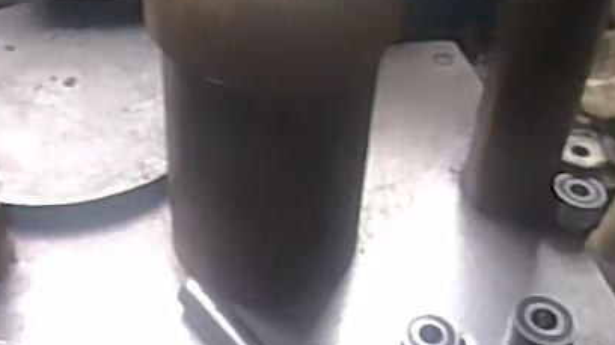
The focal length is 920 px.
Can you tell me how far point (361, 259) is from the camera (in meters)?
0.659

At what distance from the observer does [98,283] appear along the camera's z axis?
63.1 cm

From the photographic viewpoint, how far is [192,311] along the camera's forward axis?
0.604m

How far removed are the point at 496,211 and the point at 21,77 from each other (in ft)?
1.300

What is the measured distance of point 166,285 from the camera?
0.634m

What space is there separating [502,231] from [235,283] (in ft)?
0.706

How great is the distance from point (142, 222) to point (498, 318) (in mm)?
255

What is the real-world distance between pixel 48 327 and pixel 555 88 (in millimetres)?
368

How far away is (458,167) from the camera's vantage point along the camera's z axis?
28.55 inches

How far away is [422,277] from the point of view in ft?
2.142

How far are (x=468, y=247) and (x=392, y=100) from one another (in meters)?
0.161

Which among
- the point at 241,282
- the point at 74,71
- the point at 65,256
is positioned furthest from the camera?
the point at 74,71

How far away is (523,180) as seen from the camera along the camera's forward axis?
66.1cm

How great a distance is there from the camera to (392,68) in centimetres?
81.0

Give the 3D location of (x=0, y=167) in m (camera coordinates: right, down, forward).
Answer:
(-0.230, -0.003, 0.671)

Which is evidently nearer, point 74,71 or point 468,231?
point 468,231

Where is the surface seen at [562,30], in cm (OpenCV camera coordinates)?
(15.8, -8.9, 58.3)

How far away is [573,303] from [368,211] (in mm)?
152

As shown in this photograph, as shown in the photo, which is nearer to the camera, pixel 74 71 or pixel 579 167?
pixel 579 167

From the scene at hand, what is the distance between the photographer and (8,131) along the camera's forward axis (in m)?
0.699

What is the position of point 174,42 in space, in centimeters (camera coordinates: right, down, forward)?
(-7.3, -7.0, 49.0)

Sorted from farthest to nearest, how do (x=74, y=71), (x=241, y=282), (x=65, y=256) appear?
(x=74, y=71)
(x=65, y=256)
(x=241, y=282)
